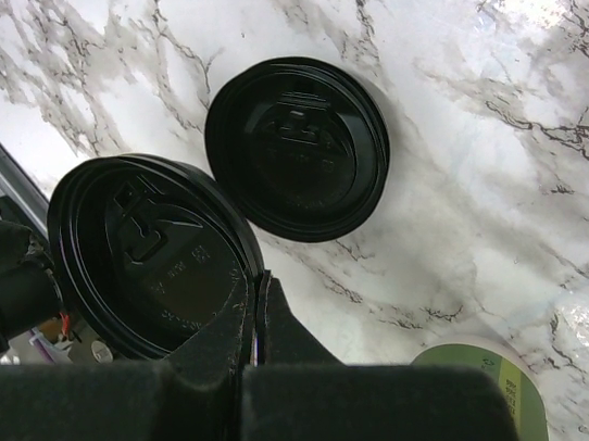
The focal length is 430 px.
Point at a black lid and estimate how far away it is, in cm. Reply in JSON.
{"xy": [299, 145], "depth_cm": 21.3}
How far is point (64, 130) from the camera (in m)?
0.345
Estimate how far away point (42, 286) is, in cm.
40.0
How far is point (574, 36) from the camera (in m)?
0.160
